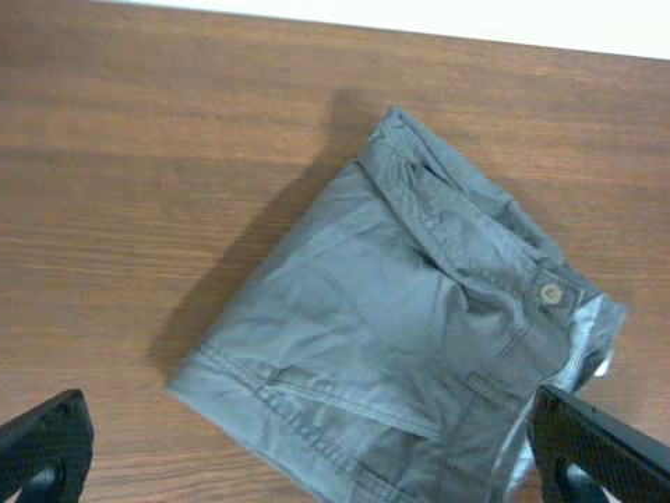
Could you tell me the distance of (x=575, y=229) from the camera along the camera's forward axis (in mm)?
446

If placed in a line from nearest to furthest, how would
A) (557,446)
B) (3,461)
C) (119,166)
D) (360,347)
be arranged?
(3,461)
(557,446)
(360,347)
(119,166)

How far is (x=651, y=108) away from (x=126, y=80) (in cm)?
53.0

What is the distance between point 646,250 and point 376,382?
12.27 inches

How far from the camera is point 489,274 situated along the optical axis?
1.187 feet

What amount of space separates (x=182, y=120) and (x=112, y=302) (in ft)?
0.55

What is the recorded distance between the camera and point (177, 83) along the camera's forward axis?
0.40 meters

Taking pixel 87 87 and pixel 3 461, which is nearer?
pixel 3 461

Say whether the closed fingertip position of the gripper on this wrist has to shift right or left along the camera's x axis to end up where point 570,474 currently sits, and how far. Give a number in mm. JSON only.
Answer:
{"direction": "right", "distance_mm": 49}

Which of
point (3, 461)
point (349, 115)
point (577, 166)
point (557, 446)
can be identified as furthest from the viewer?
point (577, 166)

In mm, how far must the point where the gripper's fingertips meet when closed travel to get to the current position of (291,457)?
257

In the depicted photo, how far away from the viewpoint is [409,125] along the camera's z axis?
37.4cm

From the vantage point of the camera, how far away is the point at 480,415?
35.3 cm

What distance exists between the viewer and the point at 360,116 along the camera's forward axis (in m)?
0.43

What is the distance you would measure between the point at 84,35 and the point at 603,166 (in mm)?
513

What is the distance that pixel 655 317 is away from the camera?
0.44 m

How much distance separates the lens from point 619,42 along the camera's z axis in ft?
1.59

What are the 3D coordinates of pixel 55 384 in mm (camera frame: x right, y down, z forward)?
(-214, 102, 334)

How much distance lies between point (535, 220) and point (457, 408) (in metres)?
0.20

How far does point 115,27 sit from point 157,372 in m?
0.31

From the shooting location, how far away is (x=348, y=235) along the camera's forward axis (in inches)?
13.93

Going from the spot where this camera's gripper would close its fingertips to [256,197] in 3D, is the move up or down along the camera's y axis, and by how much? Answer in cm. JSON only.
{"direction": "up", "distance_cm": 8.1}

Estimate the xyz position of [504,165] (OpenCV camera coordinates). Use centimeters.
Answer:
(16.3, -8.3, 44.5)

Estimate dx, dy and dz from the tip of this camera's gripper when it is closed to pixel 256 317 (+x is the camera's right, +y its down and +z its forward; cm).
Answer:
(-5.3, 1.5, 23.9)

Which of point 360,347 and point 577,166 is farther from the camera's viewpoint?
point 577,166

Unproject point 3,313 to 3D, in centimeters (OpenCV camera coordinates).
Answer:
(-25.8, 4.8, 33.7)
